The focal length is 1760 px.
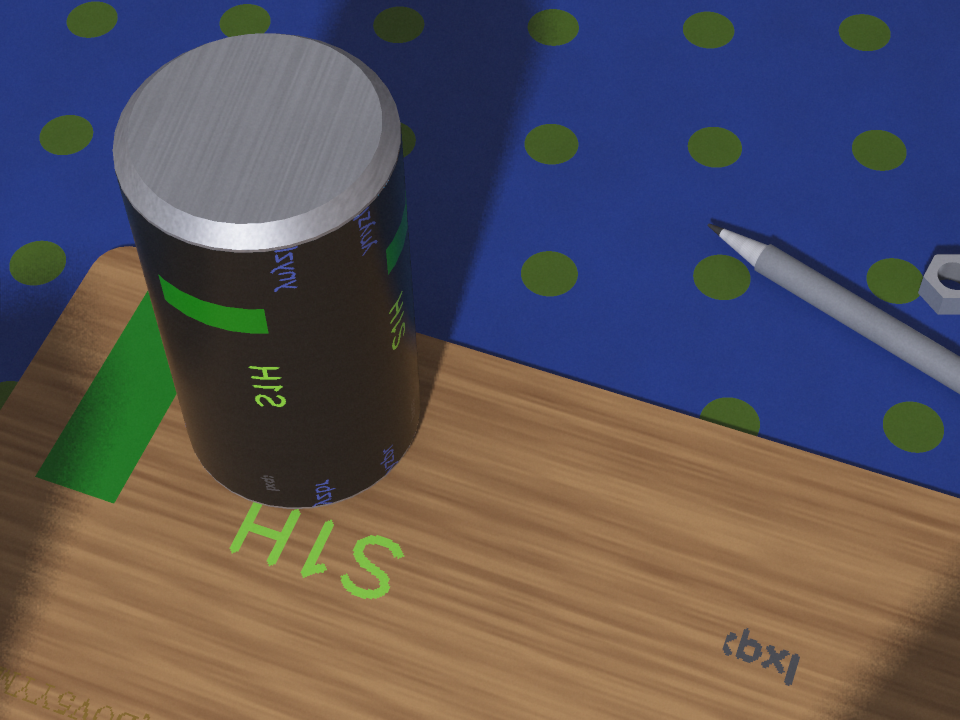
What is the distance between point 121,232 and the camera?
1.781ft

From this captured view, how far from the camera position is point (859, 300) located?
514 millimetres

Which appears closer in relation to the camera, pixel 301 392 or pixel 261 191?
pixel 261 191

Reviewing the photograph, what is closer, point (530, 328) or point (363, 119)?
point (363, 119)

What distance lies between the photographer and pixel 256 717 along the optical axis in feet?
1.47

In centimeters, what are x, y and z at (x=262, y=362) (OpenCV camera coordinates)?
(-5.2, 0.1, 42.1)

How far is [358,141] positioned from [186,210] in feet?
0.14

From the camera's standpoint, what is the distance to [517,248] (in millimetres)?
537

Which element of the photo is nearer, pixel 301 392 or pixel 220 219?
pixel 220 219

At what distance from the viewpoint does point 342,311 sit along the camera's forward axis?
414mm

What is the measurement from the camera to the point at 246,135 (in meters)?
0.40

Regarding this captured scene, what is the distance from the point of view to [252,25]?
59.3cm

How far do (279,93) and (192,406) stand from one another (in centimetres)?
9.4

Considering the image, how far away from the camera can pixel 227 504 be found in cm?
48.5

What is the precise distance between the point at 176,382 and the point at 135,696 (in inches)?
3.21

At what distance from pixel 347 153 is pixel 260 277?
0.112 ft

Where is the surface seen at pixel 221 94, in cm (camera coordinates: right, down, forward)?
(-6.0, -6.1, 40.6)
